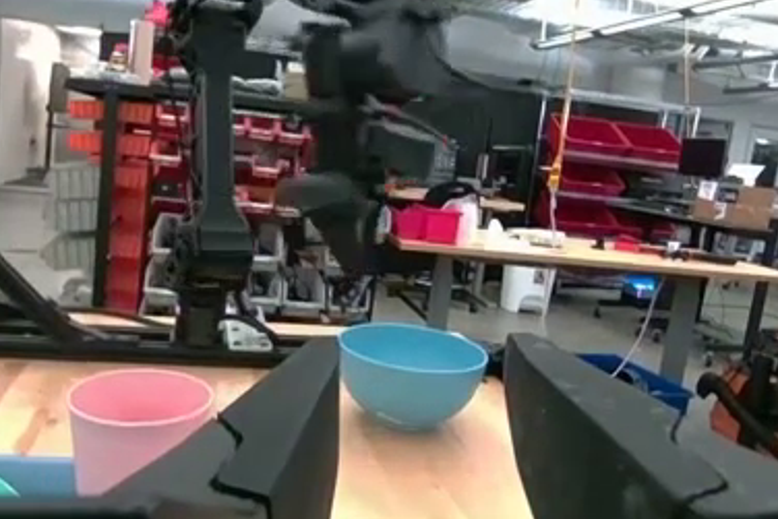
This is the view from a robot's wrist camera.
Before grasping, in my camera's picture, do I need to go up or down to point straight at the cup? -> Down, toward the cup.
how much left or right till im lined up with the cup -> I'd say 13.9 centimeters to the left.
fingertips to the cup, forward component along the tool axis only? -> Roughly 19.8 centimeters ahead of the tips.
